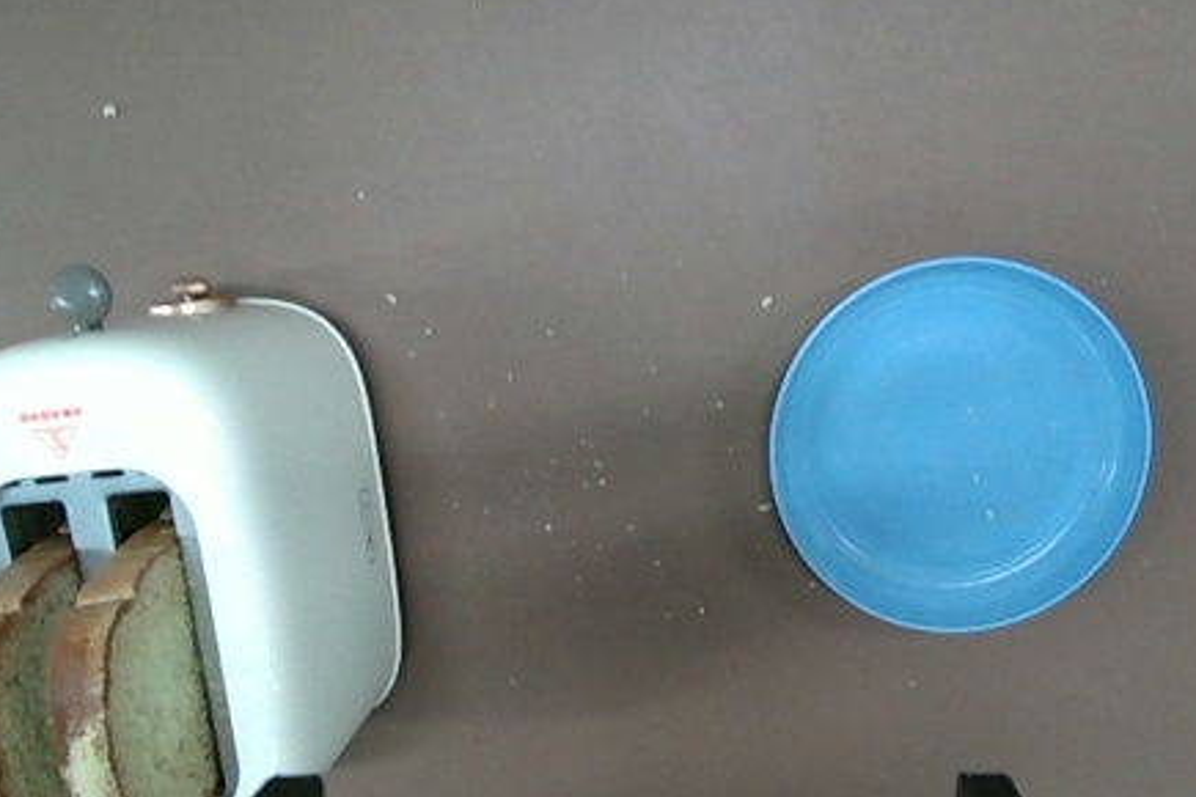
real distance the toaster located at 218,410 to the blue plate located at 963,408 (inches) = 14
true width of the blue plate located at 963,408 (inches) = 8
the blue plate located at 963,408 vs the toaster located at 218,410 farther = blue plate
